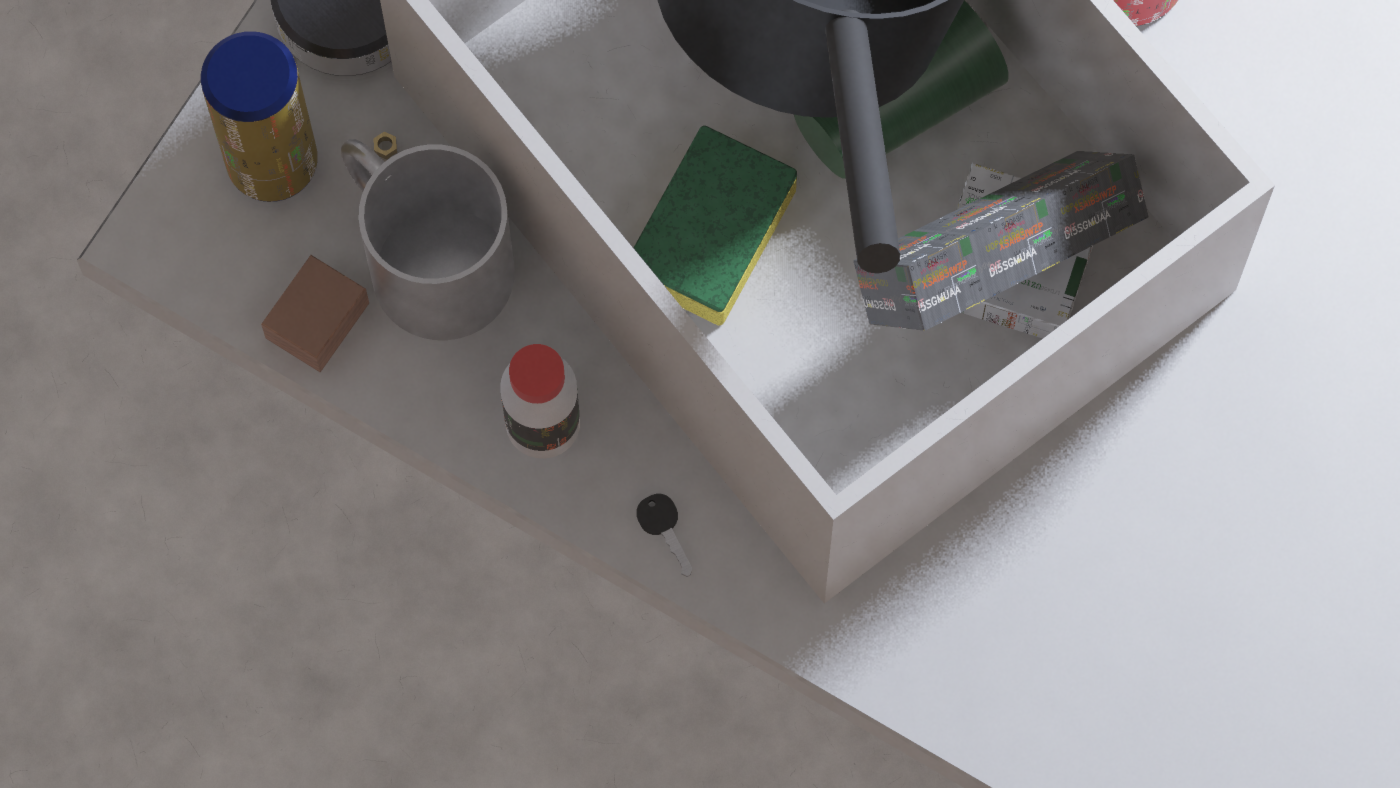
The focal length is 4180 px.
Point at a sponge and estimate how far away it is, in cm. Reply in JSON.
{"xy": [715, 222], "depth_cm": 236.1}
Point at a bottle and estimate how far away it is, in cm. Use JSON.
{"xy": [540, 402], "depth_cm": 227.4}
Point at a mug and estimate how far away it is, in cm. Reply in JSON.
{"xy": [433, 237], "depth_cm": 238.9}
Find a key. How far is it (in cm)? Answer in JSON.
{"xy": [663, 525], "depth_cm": 233.8}
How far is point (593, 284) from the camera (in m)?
2.312
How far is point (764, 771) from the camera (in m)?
3.083
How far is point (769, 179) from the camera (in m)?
2.368
